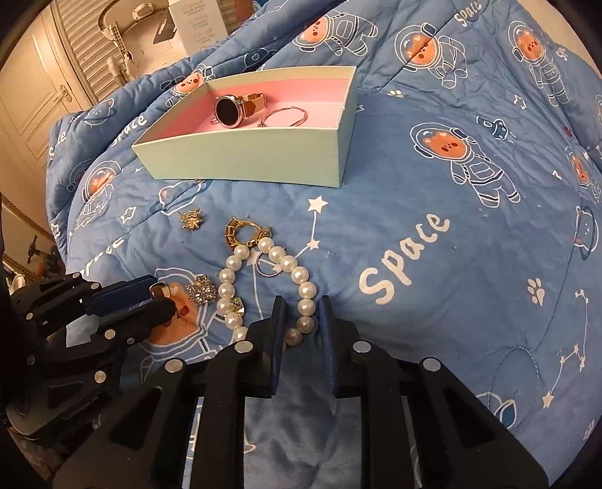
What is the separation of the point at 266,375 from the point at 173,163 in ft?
0.631

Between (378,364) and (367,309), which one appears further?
(367,309)

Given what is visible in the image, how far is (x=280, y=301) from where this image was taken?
112mm

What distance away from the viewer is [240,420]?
0.158ft

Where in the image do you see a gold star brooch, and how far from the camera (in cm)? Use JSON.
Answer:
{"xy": [192, 220], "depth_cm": 16.5}

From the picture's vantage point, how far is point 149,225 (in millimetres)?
172

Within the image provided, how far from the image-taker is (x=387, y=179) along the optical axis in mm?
159

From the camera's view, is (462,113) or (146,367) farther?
(462,113)

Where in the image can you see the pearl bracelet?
[301, 280]

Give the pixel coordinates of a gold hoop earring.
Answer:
[241, 231]

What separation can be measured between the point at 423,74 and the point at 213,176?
0.286m

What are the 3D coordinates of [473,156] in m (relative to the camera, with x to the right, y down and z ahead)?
(0.161, -0.080, 0.160)

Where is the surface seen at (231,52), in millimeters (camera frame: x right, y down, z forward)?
(-100, -276, 240)

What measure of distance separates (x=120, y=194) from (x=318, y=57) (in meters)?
0.304

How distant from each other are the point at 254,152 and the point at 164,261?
10.3 cm

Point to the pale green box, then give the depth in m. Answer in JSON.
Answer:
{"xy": [241, 158], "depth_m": 0.158}

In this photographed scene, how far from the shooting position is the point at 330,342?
0.271ft

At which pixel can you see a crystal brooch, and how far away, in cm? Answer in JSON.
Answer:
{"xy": [201, 292], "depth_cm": 13.1}

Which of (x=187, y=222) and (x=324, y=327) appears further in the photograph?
(x=187, y=222)

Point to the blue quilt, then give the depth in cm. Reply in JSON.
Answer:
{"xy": [433, 286], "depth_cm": 11.2}

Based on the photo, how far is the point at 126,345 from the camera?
0.299ft

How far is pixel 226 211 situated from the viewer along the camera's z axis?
0.167 m

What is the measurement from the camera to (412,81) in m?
0.221
